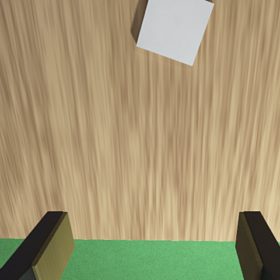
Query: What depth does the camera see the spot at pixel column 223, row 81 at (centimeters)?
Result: Looks like 30.1 centimeters.
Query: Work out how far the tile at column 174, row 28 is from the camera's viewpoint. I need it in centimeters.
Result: I'd estimate 28.2 centimeters.
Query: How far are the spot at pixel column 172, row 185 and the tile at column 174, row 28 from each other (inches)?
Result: 8.2 inches
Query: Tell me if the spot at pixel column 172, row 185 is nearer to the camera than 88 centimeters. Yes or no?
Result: yes
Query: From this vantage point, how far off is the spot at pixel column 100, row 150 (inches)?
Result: 14.0 inches or so.
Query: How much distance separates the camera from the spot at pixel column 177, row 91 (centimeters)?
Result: I'd say 31.4 centimeters.
